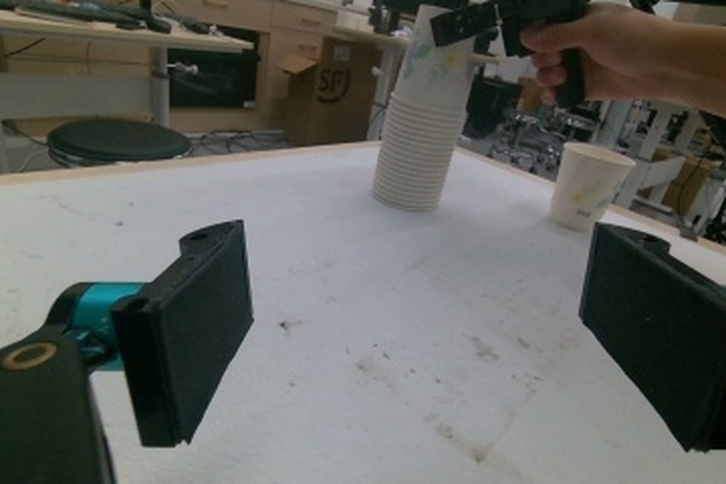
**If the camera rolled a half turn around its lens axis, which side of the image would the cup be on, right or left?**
left

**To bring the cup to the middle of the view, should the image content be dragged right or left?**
left

